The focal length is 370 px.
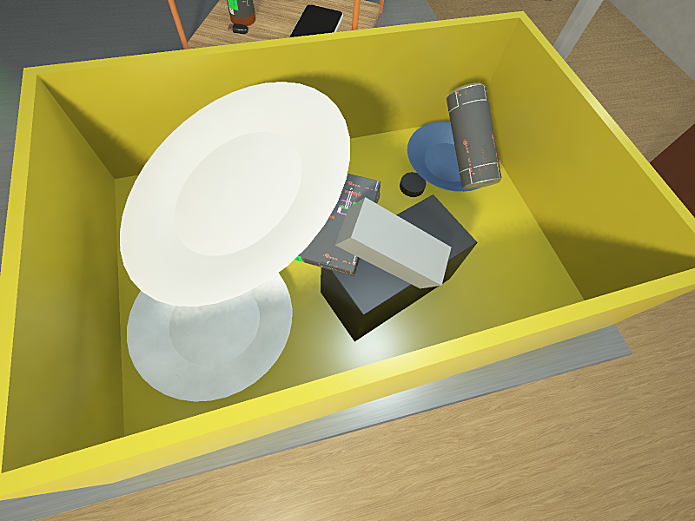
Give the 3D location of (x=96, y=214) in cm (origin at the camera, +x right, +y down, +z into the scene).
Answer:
(-30.1, -5.6, 44.9)

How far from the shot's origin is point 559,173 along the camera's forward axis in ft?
1.609

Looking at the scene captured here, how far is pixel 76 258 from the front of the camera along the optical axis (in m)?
0.378

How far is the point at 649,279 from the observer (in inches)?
15.97

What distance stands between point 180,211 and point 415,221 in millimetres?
251

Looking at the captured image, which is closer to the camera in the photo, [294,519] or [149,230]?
[149,230]

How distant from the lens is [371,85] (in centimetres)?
52.2

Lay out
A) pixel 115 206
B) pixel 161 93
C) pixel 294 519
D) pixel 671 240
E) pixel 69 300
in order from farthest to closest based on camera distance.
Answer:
pixel 294 519, pixel 115 206, pixel 161 93, pixel 671 240, pixel 69 300

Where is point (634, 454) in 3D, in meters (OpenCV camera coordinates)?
(0.968, 0.655, 1.262)

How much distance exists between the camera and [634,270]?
0.420m

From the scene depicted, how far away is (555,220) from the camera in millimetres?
516

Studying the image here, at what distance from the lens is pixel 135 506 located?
1101 mm

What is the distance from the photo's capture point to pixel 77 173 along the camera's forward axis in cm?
42.5

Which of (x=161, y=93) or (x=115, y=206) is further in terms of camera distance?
(x=115, y=206)

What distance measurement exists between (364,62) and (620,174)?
331 mm

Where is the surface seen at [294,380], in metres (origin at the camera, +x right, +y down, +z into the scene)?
(-0.061, 0.137, 0.427)

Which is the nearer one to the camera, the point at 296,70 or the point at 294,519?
the point at 296,70

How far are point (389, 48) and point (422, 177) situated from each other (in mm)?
175

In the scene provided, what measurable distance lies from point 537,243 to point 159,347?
0.512 meters

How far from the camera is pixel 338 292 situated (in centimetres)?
40.1

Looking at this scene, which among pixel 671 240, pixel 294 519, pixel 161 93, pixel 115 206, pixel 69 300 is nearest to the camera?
pixel 69 300

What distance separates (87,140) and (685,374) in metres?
1.935

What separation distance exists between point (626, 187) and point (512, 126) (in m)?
0.199
